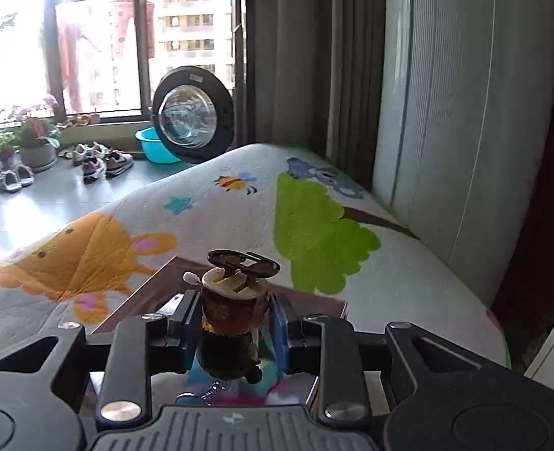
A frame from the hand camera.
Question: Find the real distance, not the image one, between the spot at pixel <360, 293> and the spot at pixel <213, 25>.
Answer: Best guess: 7.6 feet.

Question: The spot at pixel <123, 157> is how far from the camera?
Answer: I'd say 7.1 feet.

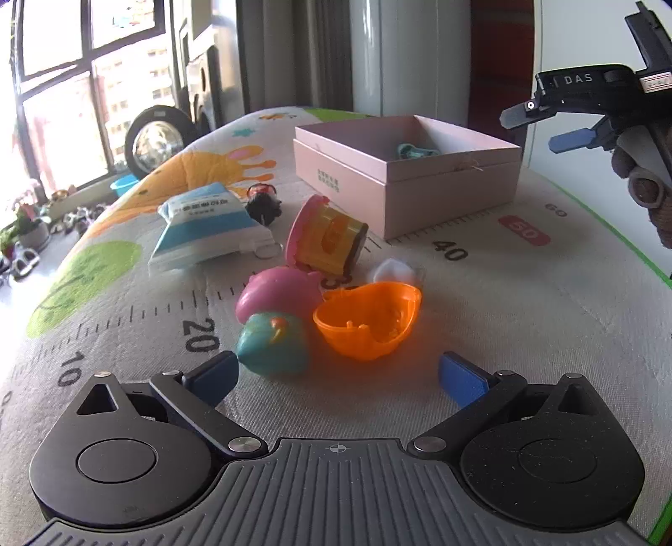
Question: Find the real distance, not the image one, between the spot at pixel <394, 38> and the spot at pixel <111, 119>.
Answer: Best guess: 7.5 feet.

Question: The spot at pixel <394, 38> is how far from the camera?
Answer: I'd say 1.9 feet.

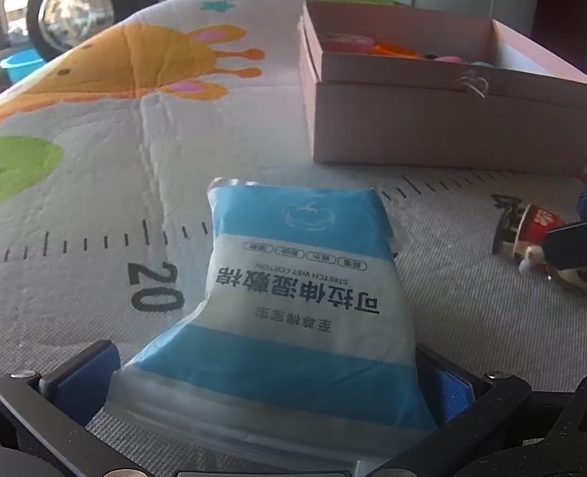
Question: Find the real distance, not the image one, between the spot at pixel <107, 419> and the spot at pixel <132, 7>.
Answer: Best guess: 5.6 feet.

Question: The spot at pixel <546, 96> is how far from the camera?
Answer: I'd say 0.8 feet.

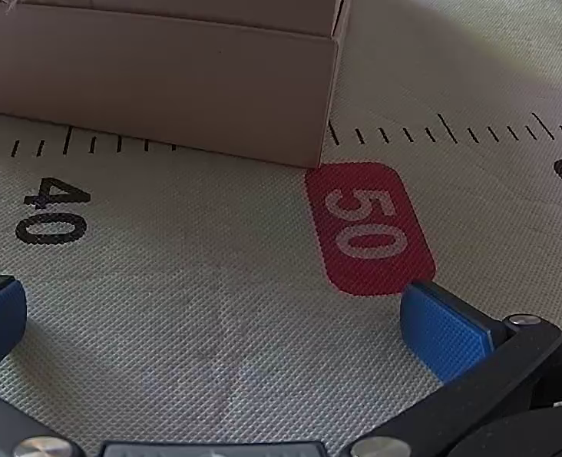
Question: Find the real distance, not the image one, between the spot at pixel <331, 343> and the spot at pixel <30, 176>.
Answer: Best guess: 0.4 feet.

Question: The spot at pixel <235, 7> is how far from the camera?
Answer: I'd say 0.5 feet.

